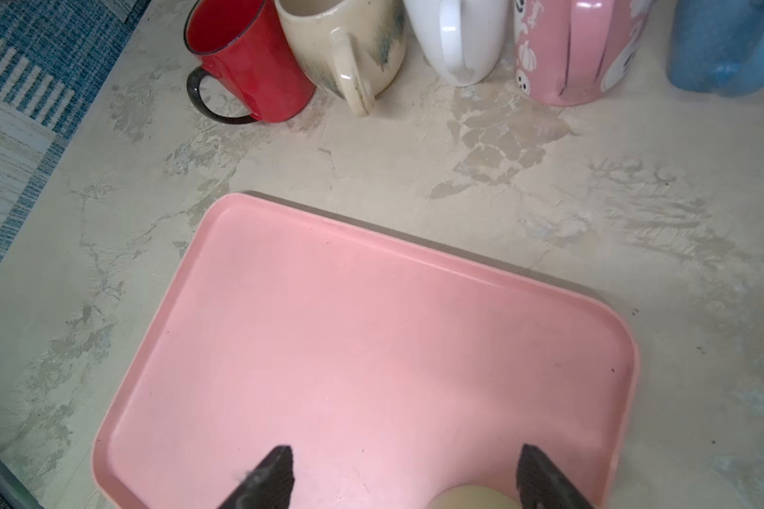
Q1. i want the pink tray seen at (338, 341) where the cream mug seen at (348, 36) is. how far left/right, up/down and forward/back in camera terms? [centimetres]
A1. 1.1 cm right, 21.3 cm up and 1.8 cm back

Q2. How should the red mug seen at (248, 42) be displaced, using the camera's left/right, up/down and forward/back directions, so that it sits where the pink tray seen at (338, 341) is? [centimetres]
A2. 7.8 cm right, 23.1 cm down and 1.4 cm back

